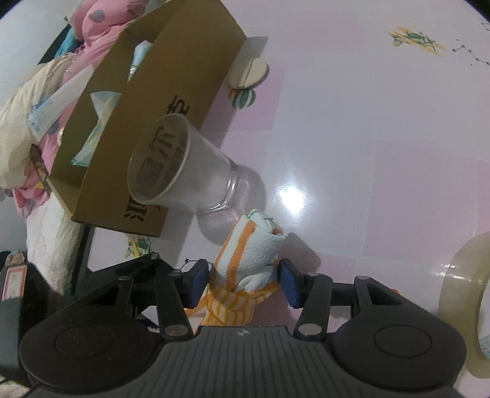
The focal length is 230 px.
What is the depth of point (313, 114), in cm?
19.2
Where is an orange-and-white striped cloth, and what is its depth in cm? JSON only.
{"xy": [244, 272], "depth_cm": 12.2}
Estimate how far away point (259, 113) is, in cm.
22.1
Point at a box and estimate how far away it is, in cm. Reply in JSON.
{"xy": [196, 38], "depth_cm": 19.9}
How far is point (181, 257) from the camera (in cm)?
22.9
